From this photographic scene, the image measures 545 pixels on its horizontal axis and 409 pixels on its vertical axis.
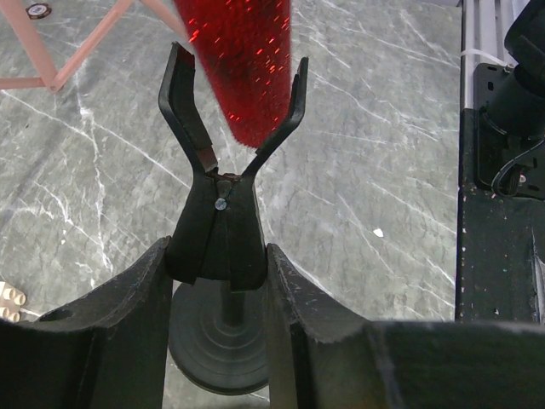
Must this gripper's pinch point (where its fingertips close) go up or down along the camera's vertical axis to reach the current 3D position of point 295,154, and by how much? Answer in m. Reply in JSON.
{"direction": "up", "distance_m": 0.073}

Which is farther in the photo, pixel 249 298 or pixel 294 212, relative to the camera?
pixel 294 212

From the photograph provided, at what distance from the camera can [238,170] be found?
0.394m

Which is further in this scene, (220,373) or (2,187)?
(2,187)

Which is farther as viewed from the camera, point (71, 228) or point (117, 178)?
point (117, 178)

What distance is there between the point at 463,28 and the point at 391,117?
229 mm

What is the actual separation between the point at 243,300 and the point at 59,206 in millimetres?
217

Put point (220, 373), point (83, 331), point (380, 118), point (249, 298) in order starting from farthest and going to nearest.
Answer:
1. point (380, 118)
2. point (249, 298)
3. point (220, 373)
4. point (83, 331)

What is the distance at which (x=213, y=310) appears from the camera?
0.988 feet

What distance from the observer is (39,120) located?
0.417 metres

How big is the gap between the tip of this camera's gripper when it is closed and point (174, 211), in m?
0.229

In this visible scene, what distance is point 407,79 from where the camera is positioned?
1.601ft

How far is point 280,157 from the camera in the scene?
16.05 inches

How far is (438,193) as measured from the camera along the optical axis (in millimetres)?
396

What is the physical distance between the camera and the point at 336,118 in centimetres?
44.6

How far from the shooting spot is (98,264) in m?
0.327

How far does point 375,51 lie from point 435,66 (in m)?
0.080

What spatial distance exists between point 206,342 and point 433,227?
241 millimetres

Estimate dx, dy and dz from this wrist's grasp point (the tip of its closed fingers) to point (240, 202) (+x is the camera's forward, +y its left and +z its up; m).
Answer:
(-0.020, -0.009, 0.019)

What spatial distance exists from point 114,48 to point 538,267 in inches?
21.87

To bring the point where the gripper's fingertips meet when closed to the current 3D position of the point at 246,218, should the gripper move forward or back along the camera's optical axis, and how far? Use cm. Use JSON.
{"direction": "back", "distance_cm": 2.0}

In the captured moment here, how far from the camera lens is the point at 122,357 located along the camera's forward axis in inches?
2.71

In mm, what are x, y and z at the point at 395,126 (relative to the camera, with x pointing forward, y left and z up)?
(443, -142, 91)

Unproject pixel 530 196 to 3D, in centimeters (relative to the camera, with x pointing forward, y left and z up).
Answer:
(39.1, -25.6, 0.8)

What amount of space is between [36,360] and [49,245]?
0.345 m

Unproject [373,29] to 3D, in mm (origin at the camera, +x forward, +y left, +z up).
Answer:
(544, -144, 252)

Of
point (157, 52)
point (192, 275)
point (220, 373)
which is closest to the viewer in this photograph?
point (192, 275)
